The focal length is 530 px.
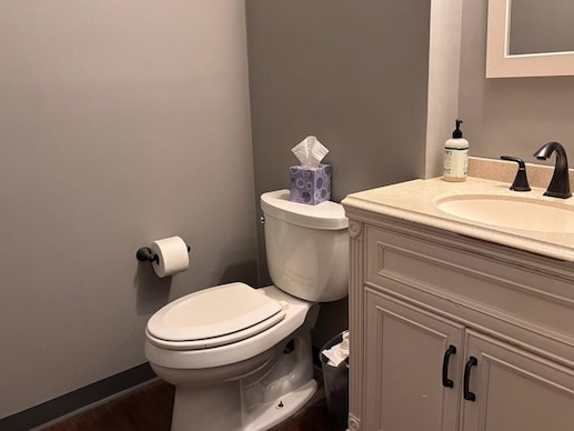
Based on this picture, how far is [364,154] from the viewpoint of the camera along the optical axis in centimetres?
181

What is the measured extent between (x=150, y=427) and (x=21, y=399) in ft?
1.50

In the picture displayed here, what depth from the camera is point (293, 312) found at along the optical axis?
181cm

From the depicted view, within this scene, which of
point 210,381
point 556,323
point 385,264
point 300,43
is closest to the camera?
point 556,323

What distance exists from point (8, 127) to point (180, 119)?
61cm

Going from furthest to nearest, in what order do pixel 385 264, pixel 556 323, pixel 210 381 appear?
pixel 210 381 → pixel 385 264 → pixel 556 323

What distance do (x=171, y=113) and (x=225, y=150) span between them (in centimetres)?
29

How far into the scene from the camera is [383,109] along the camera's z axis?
5.64 feet

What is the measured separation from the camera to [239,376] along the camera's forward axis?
169 centimetres

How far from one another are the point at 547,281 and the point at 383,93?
0.88m

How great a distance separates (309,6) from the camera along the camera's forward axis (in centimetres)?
188

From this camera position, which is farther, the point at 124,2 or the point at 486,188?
the point at 124,2

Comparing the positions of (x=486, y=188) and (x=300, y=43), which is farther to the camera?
(x=300, y=43)

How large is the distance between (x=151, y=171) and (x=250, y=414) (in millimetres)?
958

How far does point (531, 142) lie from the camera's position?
5.01 ft

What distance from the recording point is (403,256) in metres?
1.31

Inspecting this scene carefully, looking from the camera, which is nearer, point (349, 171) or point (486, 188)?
point (486, 188)

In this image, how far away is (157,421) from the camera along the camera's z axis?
1920 millimetres

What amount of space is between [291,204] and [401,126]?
18.2 inches

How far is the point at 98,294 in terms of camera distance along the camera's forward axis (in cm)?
194

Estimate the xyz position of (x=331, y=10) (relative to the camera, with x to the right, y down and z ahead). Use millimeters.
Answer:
(151, -698, 1806)

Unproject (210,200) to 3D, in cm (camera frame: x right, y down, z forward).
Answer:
(-32, -6, 218)

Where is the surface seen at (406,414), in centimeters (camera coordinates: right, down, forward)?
(32, 53, 140)
